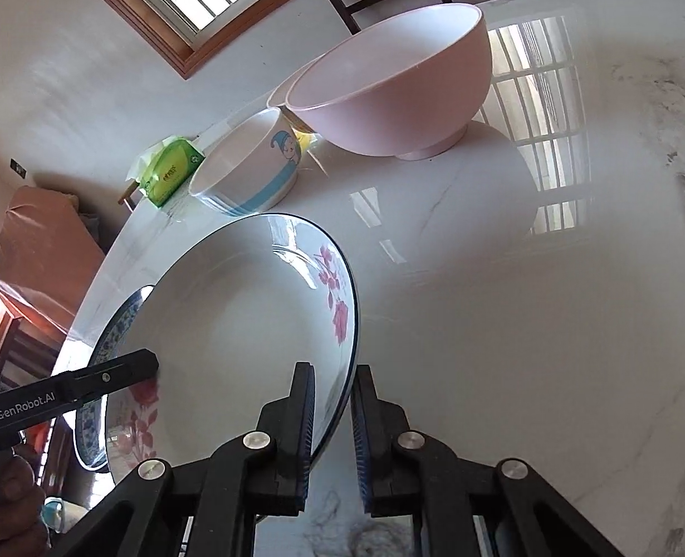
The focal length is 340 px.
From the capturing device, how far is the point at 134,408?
0.519 feet

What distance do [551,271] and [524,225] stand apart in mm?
31

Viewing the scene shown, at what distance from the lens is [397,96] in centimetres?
15.5

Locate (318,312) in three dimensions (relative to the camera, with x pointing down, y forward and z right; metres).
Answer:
(0.015, 0.148, -0.010)

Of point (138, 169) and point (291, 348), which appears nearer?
point (291, 348)

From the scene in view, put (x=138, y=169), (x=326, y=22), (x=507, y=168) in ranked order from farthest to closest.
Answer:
1. (x=326, y=22)
2. (x=138, y=169)
3. (x=507, y=168)

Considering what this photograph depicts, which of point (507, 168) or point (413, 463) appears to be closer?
point (413, 463)

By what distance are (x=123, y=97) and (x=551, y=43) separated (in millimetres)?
1683

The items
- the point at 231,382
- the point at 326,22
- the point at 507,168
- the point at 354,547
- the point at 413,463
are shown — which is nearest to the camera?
the point at 413,463

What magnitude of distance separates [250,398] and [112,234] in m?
2.696

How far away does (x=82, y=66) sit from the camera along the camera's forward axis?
1.033 meters

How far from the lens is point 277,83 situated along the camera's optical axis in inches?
44.51

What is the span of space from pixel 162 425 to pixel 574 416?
19.7 centimetres

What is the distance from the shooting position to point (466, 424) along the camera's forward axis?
0.404 feet

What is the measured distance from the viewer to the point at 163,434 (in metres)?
0.153

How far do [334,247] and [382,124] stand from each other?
8.5 cm

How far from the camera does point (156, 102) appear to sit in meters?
1.240

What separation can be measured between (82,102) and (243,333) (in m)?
1.901

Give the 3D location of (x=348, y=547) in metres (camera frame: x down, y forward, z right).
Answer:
(0.115, 0.114, 0.004)

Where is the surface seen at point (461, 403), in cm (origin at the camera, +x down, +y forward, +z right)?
(5.1, 12.9, 5.0)

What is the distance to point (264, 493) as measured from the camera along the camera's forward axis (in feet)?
0.200

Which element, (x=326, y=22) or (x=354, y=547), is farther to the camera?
(x=326, y=22)

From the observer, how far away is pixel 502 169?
186 mm
